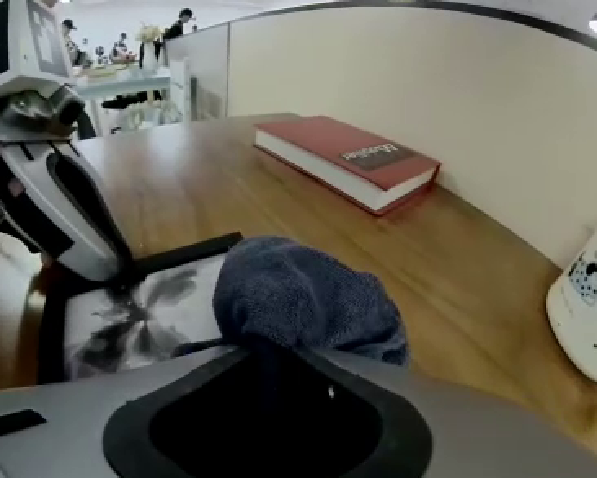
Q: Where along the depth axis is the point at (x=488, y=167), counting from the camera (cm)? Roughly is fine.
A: Around 29 centimeters.
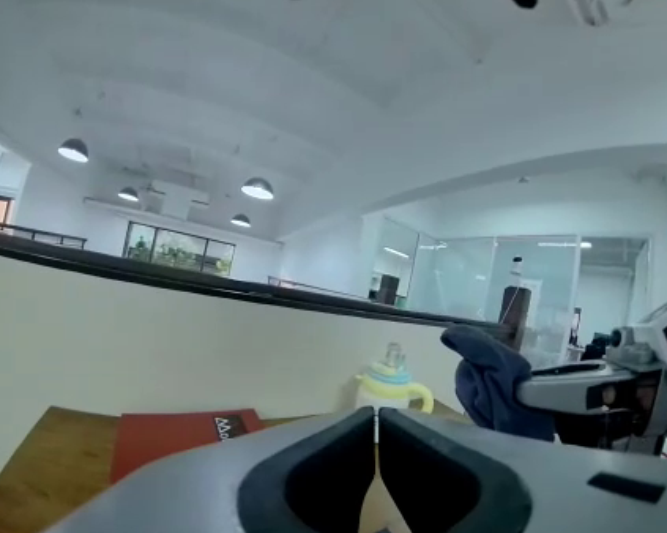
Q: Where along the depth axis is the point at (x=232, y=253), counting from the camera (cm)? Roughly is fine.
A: Around 554 centimeters.
